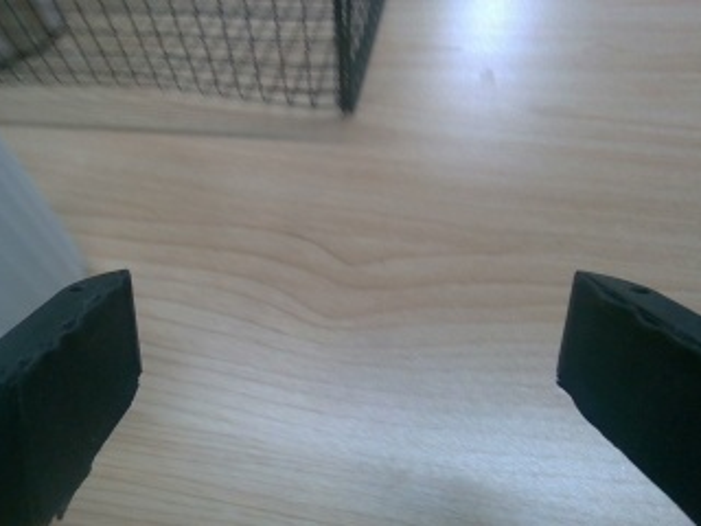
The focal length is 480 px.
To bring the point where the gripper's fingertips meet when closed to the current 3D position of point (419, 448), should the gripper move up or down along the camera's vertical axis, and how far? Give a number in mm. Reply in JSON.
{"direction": "down", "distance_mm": 51}

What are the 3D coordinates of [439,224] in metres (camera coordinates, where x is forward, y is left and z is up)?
(0.200, -0.036, 0.016)

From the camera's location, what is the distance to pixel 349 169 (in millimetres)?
221

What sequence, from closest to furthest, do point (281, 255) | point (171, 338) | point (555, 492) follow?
point (555, 492) < point (171, 338) < point (281, 255)

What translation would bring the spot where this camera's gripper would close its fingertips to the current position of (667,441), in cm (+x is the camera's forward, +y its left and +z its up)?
(-3.8, -4.8, -2.0)

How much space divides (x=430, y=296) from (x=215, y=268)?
85 mm

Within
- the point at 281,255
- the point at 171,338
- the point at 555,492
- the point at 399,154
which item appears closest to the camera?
the point at 555,492

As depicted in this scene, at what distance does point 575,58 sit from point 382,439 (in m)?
0.228

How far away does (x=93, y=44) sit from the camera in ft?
0.990

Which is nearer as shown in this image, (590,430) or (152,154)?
(590,430)

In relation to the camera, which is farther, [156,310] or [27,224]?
[156,310]

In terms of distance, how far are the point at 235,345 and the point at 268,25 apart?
22.8 cm

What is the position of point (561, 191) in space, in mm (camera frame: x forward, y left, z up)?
(209, -88, 30)

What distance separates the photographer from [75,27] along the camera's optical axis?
0.319 m

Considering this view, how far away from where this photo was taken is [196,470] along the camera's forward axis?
0.145 meters

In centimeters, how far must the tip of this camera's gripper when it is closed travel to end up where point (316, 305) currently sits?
6.8

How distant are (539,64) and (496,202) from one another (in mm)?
106

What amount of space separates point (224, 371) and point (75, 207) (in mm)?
118

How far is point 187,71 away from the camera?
0.277 m

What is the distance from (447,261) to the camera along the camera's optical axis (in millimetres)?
189

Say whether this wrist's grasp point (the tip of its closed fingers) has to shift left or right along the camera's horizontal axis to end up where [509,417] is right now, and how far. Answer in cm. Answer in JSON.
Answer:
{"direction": "right", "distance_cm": 5.1}

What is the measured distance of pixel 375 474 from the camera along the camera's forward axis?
14.5cm

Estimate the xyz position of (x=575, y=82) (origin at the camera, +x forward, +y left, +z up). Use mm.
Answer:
(252, -113, 92)

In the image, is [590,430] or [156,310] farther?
[156,310]

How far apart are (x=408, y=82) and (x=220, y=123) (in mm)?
103

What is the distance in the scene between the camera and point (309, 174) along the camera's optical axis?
0.220 metres

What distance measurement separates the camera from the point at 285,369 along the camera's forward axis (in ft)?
0.539
